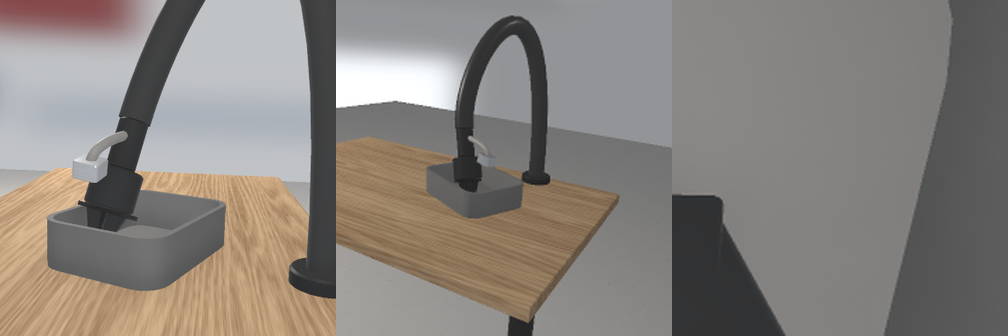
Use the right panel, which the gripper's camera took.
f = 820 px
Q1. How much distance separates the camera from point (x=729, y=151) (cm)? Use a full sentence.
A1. The range from the camera to point (x=729, y=151) is 12.0 centimeters.

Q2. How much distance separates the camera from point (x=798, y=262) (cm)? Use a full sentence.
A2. The range from the camera to point (x=798, y=262) is 12.7 centimeters.

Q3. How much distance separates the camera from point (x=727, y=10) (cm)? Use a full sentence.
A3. The range from the camera to point (x=727, y=10) is 11.5 centimeters.

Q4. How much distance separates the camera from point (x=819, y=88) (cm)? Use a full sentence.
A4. The range from the camera to point (x=819, y=88) is 12.1 centimeters.

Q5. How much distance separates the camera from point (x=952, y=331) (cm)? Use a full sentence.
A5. The range from the camera to point (x=952, y=331) is 11.4 centimeters.

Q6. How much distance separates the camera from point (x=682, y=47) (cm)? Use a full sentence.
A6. The range from the camera to point (x=682, y=47) is 11.4 centimeters.

